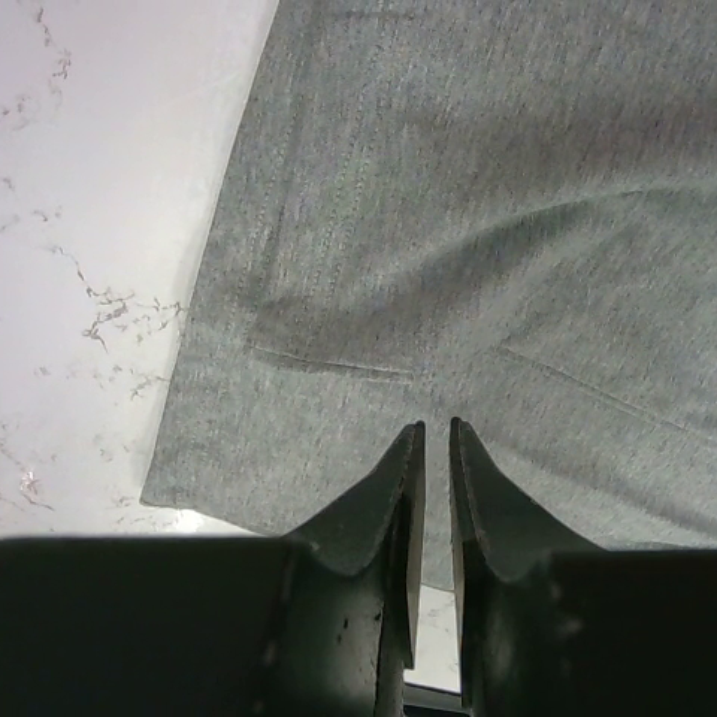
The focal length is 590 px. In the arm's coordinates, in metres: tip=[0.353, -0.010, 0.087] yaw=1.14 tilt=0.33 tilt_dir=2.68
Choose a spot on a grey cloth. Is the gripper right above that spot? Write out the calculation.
Grey cloth: at (601, 232)
Spot straight below the gripper: (434, 308)
Gap right in the picture ≈ 0.057 m
Gap up in the picture ≈ 0.027 m
Picture right, in the arm's axes = (cos(yaw), sin(yaw)) = (cos(1.14), sin(1.14)) = (0.418, 0.909)
Picture up, in the arm's axes = (-sin(yaw), cos(yaw)) = (-0.909, 0.418)
Move = gap right * picture right + gap up * picture up = 0.057 * (0.418, 0.909) + 0.027 * (-0.909, 0.418) = (-0.001, 0.063) m
New position = tip + move = (0.353, -0.010) + (-0.001, 0.063) = (0.352, 0.053) m
Distance to move = sqrt((-0.001)^2 + 0.063^2) = 0.063 m
Lined up (within 0.02 m)? 0.063 >= 0.02, so no
